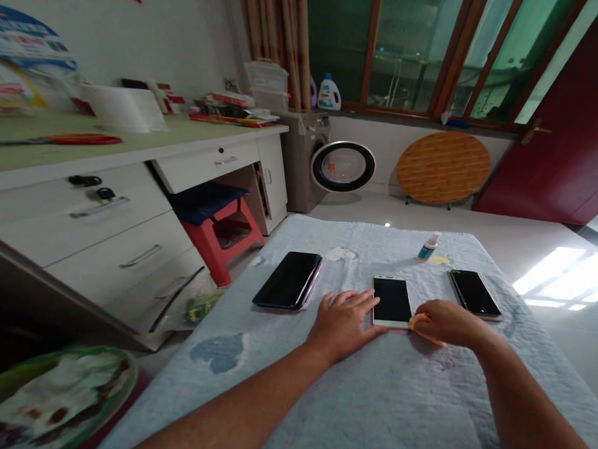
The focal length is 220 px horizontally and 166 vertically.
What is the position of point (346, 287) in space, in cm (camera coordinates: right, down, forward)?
(9.5, 17.1, 43.6)

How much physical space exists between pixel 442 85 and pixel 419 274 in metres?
2.032

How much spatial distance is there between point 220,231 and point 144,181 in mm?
921

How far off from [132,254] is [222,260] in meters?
0.392

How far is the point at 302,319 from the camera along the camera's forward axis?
1.256ft

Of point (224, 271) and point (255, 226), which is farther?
point (255, 226)

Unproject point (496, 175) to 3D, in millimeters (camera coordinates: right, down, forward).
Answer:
(1719, -598, 1529)

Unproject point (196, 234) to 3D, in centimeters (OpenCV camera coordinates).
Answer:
(-34.8, 5.2, 94.8)

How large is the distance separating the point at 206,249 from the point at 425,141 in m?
1.787

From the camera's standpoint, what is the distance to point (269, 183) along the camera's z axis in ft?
4.154

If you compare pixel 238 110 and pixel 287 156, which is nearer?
pixel 238 110

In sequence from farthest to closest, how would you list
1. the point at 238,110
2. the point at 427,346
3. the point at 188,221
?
the point at 238,110 → the point at 188,221 → the point at 427,346

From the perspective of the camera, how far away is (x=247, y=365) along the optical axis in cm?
33.1

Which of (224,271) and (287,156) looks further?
(287,156)

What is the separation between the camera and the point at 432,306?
0.289 meters

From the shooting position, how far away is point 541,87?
1144mm

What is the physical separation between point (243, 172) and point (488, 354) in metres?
1.111

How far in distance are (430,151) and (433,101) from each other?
0.507 m

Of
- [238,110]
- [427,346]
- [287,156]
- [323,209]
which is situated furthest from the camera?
[323,209]

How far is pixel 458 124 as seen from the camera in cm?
149.2

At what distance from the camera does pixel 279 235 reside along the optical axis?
2.098 ft

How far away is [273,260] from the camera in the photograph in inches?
20.93

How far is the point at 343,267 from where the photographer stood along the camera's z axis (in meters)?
0.492
